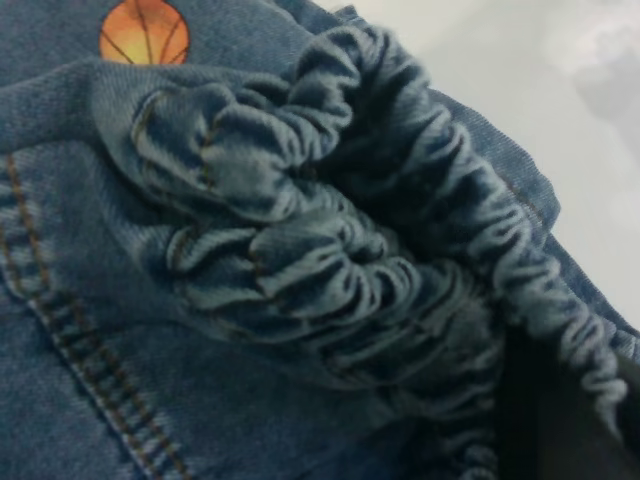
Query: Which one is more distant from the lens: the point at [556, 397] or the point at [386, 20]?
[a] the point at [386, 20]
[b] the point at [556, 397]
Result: [a]
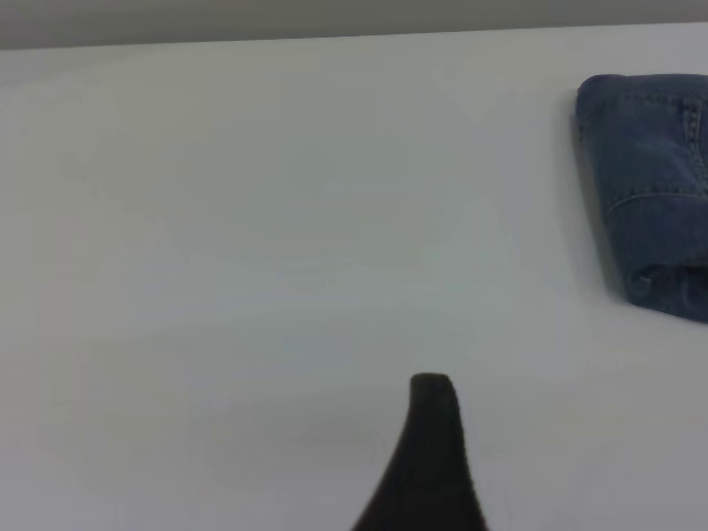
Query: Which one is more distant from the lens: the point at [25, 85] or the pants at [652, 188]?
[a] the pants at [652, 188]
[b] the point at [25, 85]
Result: [b]
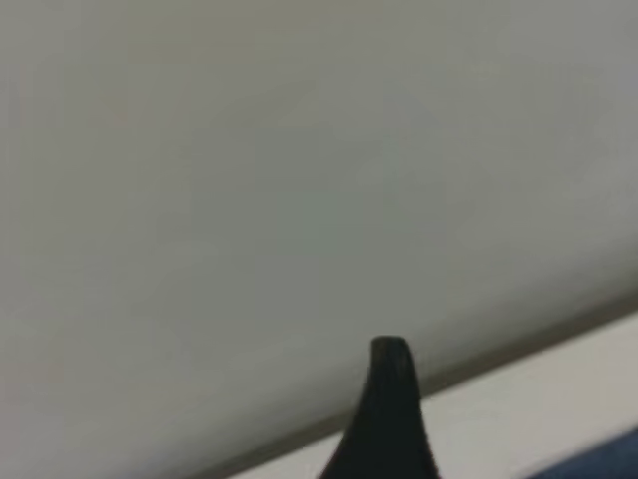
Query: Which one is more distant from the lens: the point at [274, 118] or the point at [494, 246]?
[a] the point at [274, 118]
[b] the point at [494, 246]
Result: [b]
